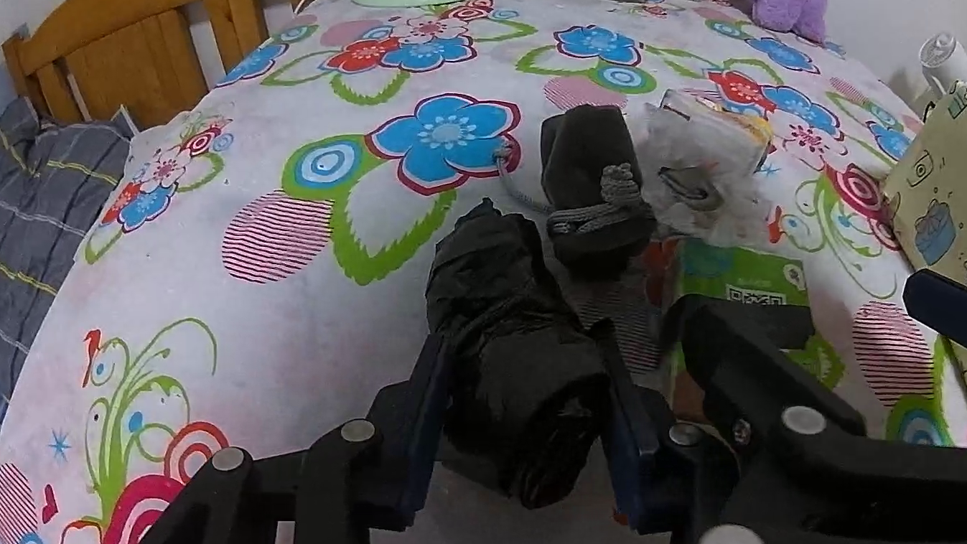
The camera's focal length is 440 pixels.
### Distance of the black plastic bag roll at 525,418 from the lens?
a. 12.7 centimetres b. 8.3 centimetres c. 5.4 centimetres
b

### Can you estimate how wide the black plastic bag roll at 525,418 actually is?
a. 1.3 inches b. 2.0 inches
a

